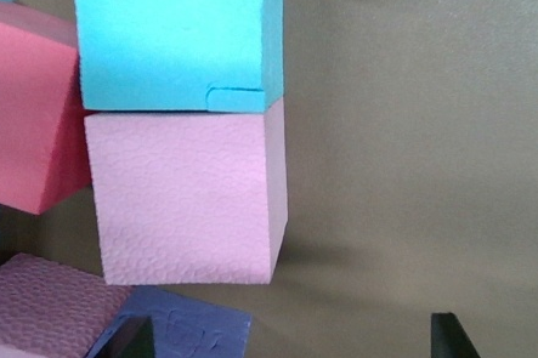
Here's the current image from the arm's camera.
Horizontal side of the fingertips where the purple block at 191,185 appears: left
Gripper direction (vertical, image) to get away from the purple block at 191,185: down.
